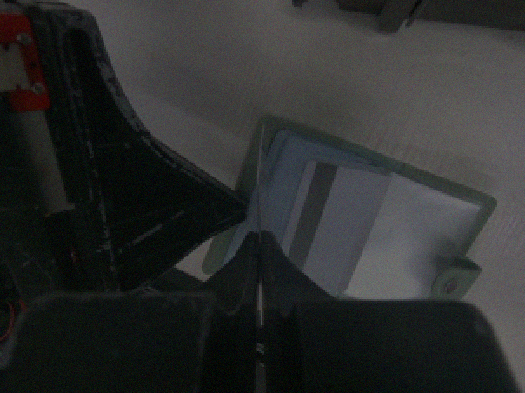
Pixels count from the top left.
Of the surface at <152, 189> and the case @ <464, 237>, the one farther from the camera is the case @ <464, 237>.
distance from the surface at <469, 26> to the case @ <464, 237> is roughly 127 mm
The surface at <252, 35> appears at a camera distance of 207 mm.
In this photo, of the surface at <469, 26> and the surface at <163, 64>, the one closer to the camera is the surface at <469, 26>.
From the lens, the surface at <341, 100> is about 204 mm away.
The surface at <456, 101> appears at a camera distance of 191 mm.
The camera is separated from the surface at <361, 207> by 206 mm.
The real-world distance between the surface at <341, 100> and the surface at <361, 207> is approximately 70 mm.
